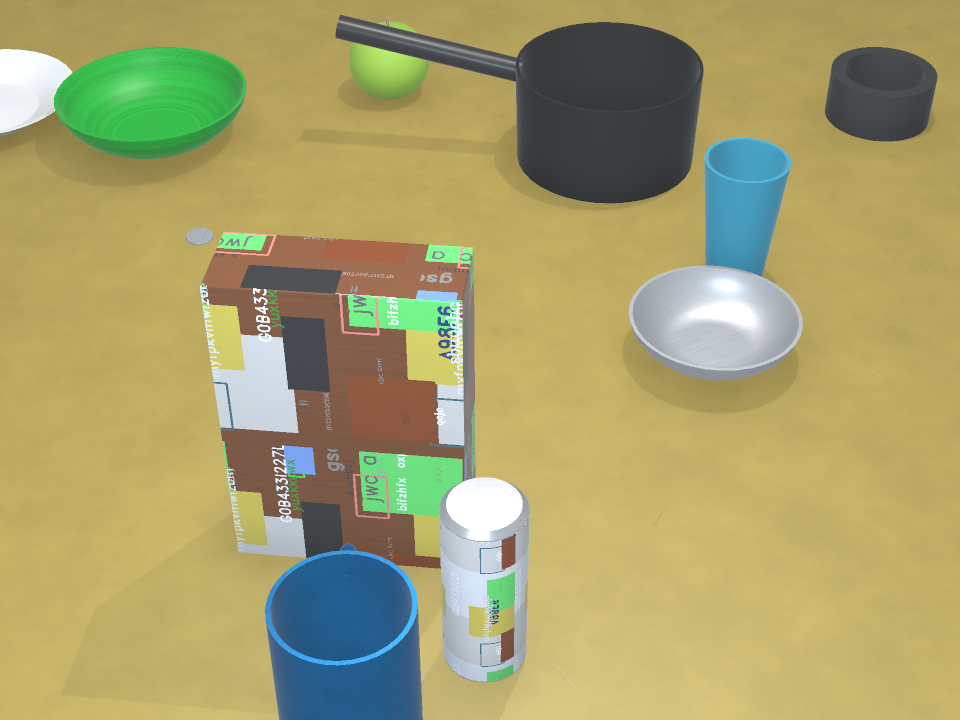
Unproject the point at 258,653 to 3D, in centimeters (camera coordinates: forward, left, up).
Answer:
(98.8, 14.2, -18.8)

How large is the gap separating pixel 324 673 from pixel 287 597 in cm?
7.0

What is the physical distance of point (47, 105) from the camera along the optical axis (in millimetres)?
1514

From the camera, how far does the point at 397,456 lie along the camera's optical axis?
98.2 centimetres

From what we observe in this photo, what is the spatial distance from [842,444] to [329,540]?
0.39 meters

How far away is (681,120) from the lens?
1.37m

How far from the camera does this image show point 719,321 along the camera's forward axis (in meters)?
1.25

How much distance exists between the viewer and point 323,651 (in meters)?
0.95

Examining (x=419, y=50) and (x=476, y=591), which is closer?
(x=476, y=591)

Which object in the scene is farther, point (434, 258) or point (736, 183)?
point (736, 183)

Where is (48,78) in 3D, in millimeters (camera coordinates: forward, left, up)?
(1549, 434, 283)

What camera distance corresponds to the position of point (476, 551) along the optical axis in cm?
89.0

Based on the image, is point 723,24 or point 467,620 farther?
point 723,24

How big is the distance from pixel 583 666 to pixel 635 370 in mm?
301

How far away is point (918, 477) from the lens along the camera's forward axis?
1.11 metres

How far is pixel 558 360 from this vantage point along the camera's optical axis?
1218mm

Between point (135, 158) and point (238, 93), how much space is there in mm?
124
